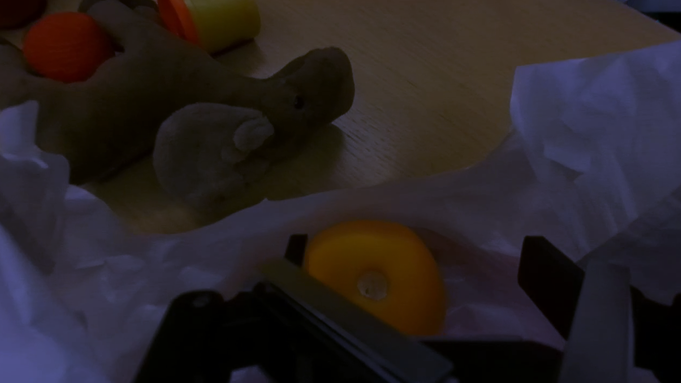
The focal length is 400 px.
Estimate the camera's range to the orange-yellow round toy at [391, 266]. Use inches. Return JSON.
{"result_in": 7.0}

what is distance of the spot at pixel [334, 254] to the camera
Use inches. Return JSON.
{"result_in": 7.1}

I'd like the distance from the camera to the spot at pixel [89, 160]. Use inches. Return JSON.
{"result_in": 8.5}

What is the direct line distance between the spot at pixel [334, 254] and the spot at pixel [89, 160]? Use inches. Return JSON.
{"result_in": 5.8}

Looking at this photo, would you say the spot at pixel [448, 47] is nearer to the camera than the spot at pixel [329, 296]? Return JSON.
{"result": false}

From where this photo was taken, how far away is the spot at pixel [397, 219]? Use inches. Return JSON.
{"result_in": 7.9}

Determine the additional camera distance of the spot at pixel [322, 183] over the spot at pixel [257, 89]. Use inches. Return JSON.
{"result_in": 1.6}

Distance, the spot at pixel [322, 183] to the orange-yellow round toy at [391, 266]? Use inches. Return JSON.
{"result_in": 3.7}

